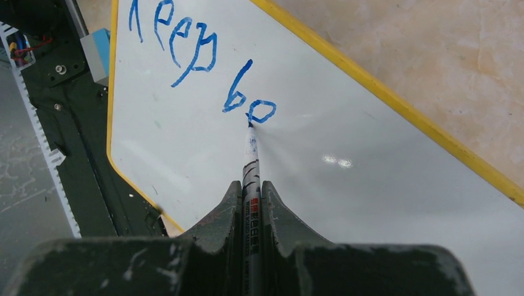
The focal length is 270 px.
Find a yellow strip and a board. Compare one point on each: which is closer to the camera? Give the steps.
Yellow strip: at (114, 31), depth: about 21.5 cm
Board: at (213, 67), depth: about 18.3 cm
Depths: 18.3 < 21.5
Answer: board
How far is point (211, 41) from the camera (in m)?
0.174
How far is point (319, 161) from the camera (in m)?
0.179
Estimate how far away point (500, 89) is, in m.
0.317
